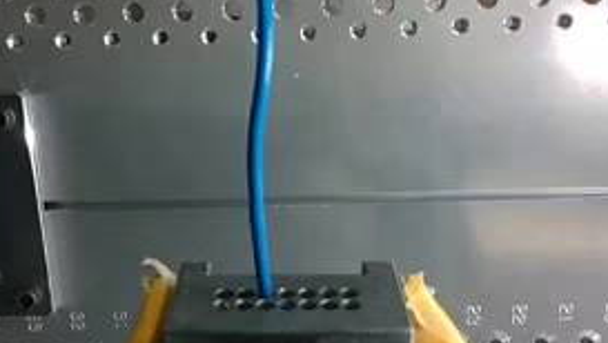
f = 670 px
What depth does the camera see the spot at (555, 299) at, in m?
0.299 m
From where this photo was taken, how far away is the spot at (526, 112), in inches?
11.0 in
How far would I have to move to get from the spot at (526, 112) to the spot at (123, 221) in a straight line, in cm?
17.6 cm
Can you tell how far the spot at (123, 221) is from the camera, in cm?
29.1 cm
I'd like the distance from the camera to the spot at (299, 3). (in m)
0.270 m
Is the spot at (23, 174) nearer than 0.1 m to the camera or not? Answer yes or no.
no
